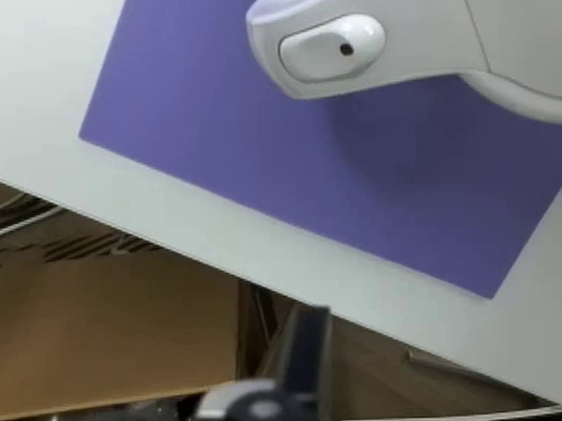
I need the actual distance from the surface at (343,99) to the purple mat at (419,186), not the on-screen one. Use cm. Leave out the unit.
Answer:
6.8
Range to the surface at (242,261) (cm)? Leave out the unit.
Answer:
47.2
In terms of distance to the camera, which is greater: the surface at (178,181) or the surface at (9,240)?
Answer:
surface at (9,240)
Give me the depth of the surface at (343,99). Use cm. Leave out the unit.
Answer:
43.4
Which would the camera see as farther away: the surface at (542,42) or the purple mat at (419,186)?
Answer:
purple mat at (419,186)
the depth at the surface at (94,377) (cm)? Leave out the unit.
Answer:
82.8
